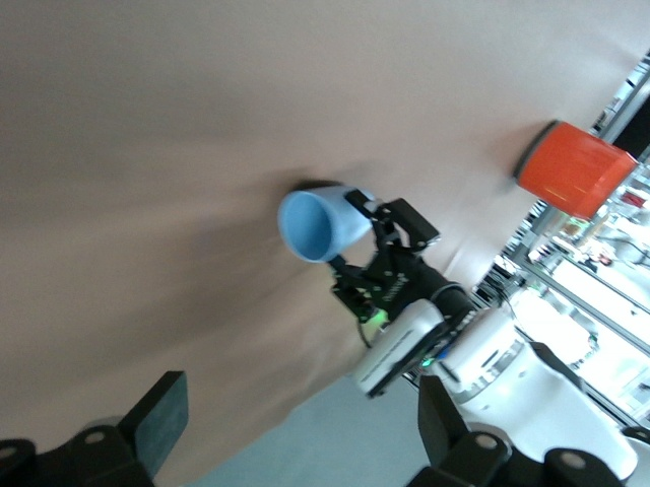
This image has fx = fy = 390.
Need to know the nearer one: the point at [96, 393] or the point at [254, 406]. Use a full sentence.
Answer: Of the point at [96, 393] and the point at [254, 406], the one in front from the camera's view is the point at [96, 393].
Need to know the nearer one: the point at [92, 278] or the point at [454, 406]. Use a full sentence.
Answer: Of the point at [92, 278] and the point at [454, 406], the one in front from the camera's view is the point at [454, 406].
Need to know the nearer one: the point at [574, 111] or the point at [452, 321]. Use a full sentence.
Answer: Of the point at [574, 111] and the point at [452, 321], the one in front from the camera's view is the point at [452, 321].
distance camera the point at [484, 208]
Tell me briefly.
Answer: The point at [484, 208] sits 96.7cm from the camera.
Determine the distance from the point at [454, 406] to the point at [574, 111]. Use a full sentence.
Answer: The distance separating the point at [454, 406] and the point at [574, 111] is roughly 109.5cm.
